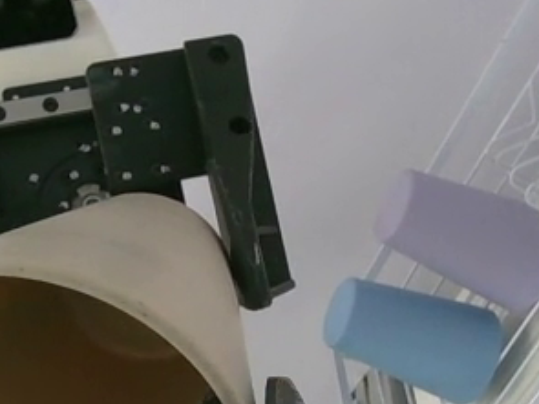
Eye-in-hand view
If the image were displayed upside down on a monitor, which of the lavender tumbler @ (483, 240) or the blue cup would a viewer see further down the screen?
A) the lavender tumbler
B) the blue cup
A
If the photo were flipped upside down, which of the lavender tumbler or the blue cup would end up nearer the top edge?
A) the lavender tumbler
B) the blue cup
B
